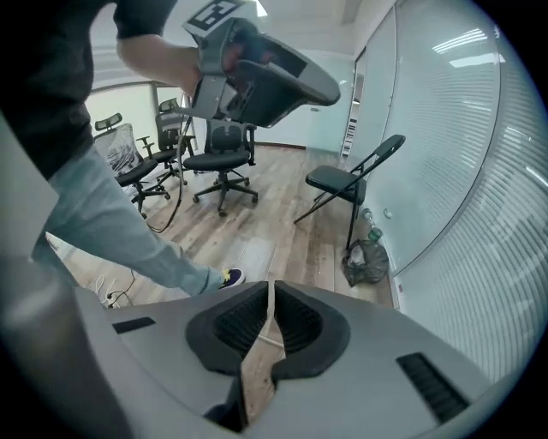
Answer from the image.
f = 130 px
Give the depth of pixel <199, 224> relative to the camera. Answer in m.

Approx. 1.00 m

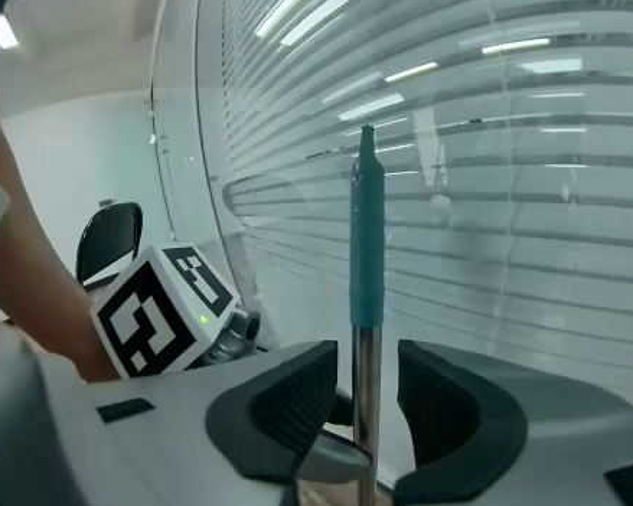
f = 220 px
Give the depth of pixel <403, 238> relative to the camera. Answer in m.

Approx. 0.17 m

